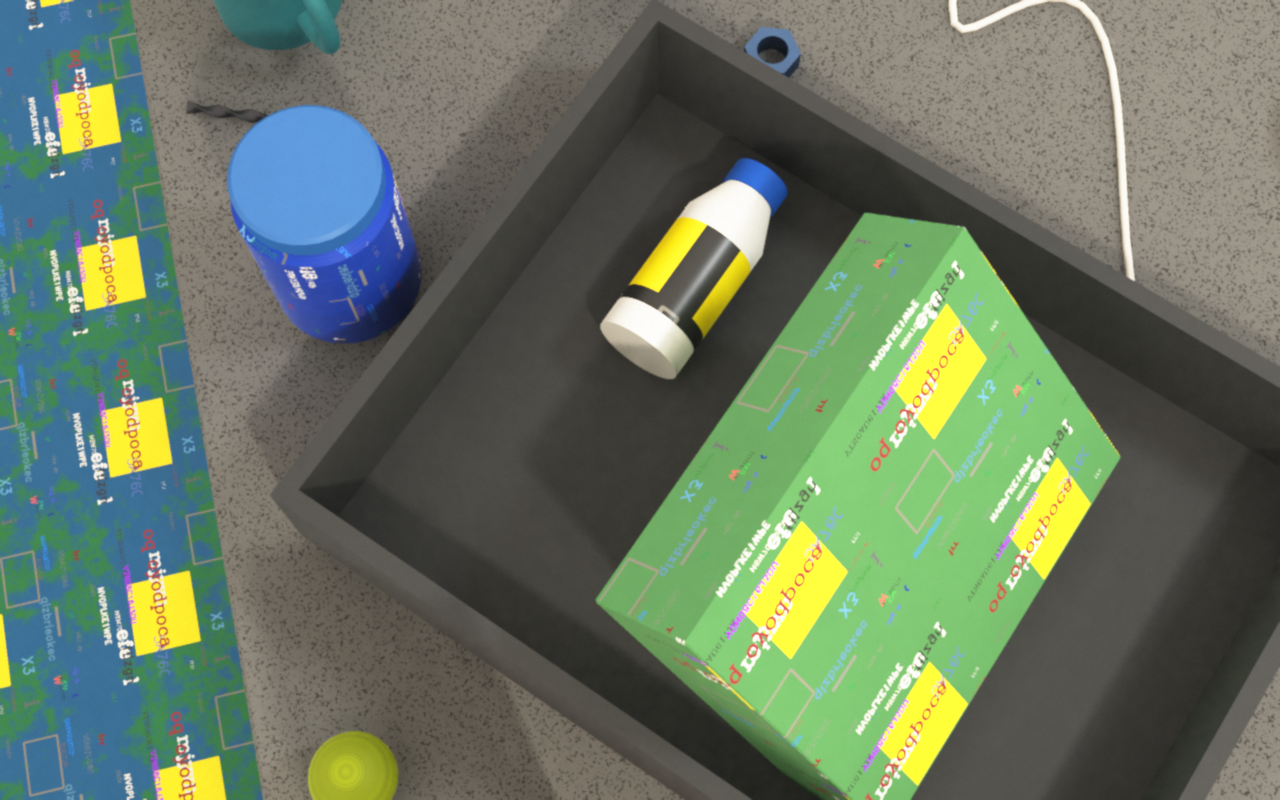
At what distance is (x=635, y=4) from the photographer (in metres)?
0.907

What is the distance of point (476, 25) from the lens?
904 mm

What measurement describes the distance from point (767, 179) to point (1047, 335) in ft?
0.522

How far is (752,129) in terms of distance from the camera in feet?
2.808

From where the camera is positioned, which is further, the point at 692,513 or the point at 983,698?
the point at 983,698

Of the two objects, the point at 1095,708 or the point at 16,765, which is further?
the point at 16,765

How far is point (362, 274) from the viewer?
0.773 meters

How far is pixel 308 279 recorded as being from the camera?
0.763 m

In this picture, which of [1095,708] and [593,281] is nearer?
[1095,708]

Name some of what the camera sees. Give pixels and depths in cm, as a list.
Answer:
- box [868, 515]: 68.5 cm

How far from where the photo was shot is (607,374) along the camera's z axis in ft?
2.750

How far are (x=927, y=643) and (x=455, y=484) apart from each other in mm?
241

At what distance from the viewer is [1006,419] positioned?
0.728 m

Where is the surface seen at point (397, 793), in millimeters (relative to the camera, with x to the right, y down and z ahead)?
(-111, 180, 778)

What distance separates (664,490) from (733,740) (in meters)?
0.123

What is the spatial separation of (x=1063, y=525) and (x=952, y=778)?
126 millimetres

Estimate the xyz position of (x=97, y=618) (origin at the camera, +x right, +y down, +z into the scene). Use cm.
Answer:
(-55.4, 22.3, 173.8)

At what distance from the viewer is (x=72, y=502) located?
5.831 feet
